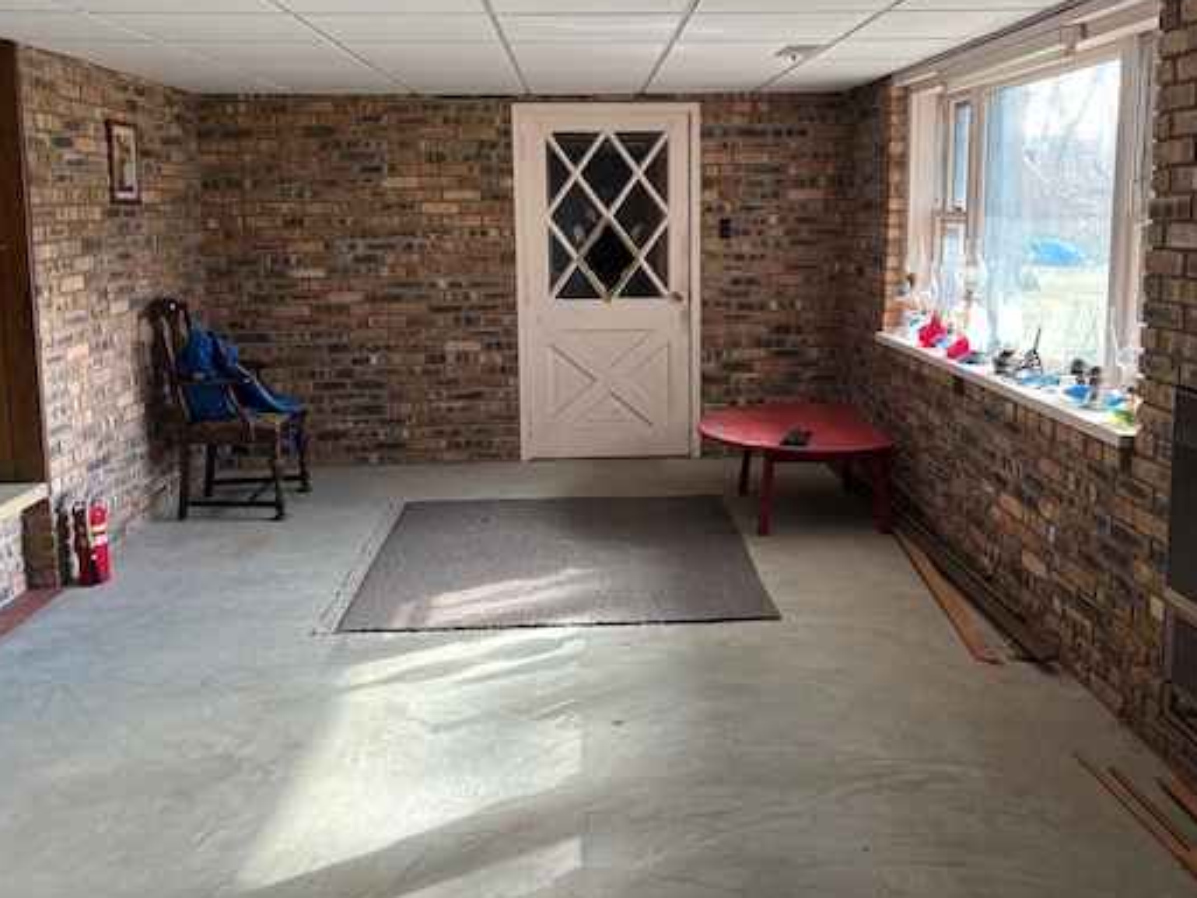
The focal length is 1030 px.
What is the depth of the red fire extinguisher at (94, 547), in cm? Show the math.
Edge pixels: (88, 499), (96, 584)
Actual size ≈ 37.5 cm
Apparent size = √((96 - 88)² + (584 - 499)²) = 85 px
Depth = focal length · actual size / apparent size = 1030 · 37.5 / 85 = 454.4 cm
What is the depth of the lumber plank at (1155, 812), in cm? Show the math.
Edge pixels: (1109, 765), (1191, 849)
Actual size ≈ 30.6 cm
Apparent size = √((1191 - 1109)² + (849 - 765)²) = 117 px
Depth = focal length · actual size / apparent size = 1030 · 30.6 / 117 = 269.4 cm
